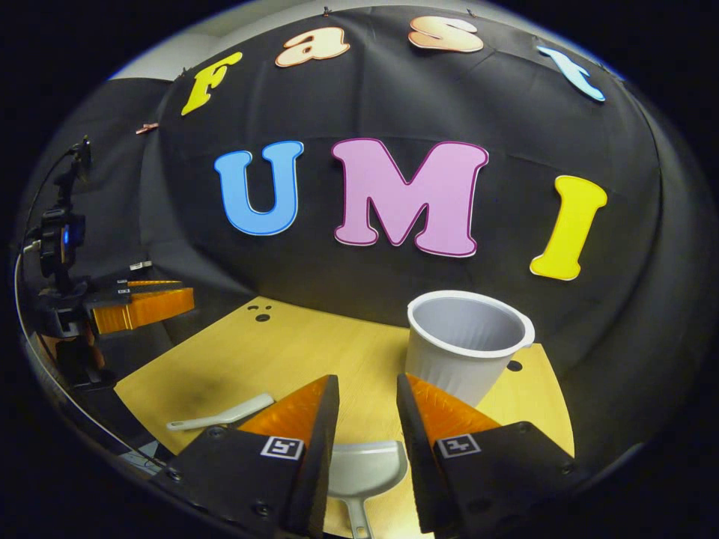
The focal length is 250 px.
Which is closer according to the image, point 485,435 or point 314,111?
point 485,435

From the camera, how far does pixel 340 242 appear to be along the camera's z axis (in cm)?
64.8

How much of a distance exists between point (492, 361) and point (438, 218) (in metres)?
0.371

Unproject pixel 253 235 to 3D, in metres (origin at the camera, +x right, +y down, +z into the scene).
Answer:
(-0.347, -0.128, 0.727)

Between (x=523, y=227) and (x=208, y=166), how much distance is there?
3.230ft

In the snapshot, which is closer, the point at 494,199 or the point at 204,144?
the point at 494,199

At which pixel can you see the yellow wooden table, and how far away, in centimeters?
(304, 351), 67.9 centimeters

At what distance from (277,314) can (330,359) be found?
371 millimetres

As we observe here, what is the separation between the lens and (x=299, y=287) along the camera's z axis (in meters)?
0.790

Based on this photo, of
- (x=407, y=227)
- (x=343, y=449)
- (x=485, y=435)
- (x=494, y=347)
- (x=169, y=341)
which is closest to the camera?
(x=485, y=435)

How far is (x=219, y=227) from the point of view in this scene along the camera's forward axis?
752 mm

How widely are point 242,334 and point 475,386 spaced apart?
2.435 ft

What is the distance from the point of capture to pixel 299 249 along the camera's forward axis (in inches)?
27.75

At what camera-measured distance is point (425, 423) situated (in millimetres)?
85

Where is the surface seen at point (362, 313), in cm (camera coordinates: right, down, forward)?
(1.1, 16.3, 77.3)

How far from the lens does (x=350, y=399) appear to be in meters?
0.496

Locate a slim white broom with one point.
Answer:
(222, 415)

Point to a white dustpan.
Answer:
(364, 468)

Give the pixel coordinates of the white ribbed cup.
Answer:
(465, 343)

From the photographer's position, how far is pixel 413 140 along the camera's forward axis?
45.6 cm

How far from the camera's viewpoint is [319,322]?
85.8 centimetres
